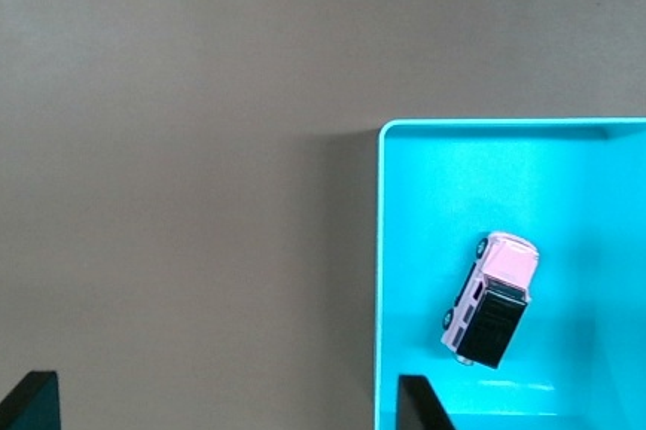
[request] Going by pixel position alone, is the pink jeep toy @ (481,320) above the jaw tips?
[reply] yes
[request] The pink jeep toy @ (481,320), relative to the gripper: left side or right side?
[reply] right
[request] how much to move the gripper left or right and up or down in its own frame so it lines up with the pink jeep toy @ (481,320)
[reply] right by 20.8 centimetres and down by 11.4 centimetres
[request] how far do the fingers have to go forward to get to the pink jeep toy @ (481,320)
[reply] ~35.4 centimetres
